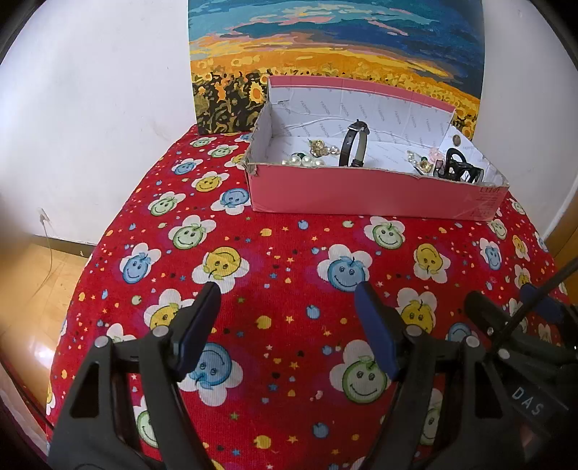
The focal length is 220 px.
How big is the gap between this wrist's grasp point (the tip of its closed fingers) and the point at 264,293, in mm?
16

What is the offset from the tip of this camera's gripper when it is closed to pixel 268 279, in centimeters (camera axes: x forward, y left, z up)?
(1.5, 1.1, 0.2)

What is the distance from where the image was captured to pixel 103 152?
1.296ft

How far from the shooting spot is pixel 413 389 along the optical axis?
4.4 cm

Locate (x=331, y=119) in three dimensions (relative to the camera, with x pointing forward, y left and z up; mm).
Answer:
(275, -63, 154)

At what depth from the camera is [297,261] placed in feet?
0.509

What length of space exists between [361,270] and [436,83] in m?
0.333

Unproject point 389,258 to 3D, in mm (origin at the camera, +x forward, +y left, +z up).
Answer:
(153, -78, -21)

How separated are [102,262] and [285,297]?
167 mm

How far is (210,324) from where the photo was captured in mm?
95

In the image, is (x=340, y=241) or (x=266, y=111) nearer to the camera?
(x=340, y=241)

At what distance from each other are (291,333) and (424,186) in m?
0.147

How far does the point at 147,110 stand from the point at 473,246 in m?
0.560

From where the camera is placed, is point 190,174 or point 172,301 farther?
point 190,174

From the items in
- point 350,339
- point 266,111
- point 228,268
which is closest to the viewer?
point 350,339

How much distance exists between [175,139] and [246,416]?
461 mm

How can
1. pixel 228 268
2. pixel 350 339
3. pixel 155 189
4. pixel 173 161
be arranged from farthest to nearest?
pixel 173 161, pixel 155 189, pixel 228 268, pixel 350 339

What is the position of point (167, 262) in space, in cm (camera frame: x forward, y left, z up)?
(15.3, 9.1, -2.5)

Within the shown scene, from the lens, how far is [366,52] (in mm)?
224

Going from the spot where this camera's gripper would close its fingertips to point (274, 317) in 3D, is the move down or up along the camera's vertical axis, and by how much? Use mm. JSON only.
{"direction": "down", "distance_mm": 18}

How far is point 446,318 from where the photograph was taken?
11.6cm

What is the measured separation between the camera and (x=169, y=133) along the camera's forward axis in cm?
37.7

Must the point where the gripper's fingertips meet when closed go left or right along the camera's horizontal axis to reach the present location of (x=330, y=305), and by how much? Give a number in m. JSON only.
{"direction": "right", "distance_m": 0.028}

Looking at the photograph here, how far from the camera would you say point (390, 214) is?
7.09 inches

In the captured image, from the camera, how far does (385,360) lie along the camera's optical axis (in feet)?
0.219

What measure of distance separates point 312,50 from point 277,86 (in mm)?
84

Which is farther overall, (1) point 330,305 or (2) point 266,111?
(2) point 266,111
